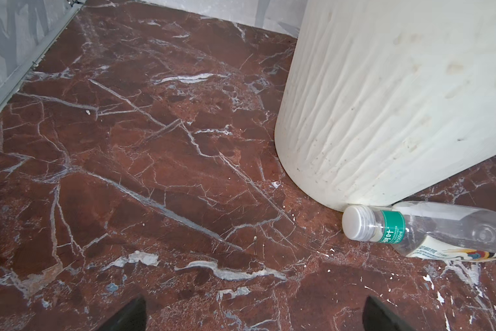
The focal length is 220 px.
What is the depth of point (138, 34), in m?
0.398
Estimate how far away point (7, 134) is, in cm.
27.4
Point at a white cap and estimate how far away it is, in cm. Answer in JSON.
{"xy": [357, 218], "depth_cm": 25.6}
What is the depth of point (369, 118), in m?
0.178
